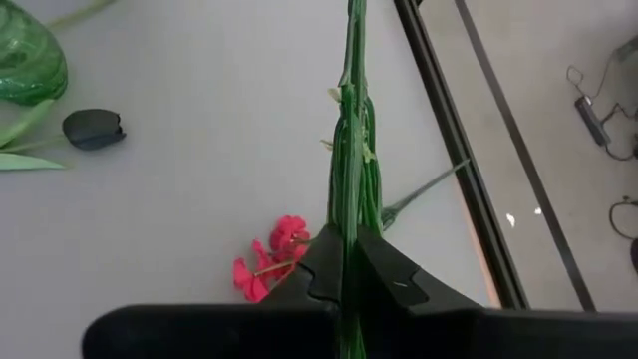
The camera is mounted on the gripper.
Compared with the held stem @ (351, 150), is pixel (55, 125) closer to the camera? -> no
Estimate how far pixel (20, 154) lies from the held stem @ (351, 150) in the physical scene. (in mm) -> ~337 mm
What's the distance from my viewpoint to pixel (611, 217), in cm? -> Somewhere near 162.4 cm.
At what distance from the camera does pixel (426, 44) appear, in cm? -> 43.6 cm from the camera.
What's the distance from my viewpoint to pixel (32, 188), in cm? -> Close to 28.4 cm.
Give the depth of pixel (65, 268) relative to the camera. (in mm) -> The depth is 272 mm.
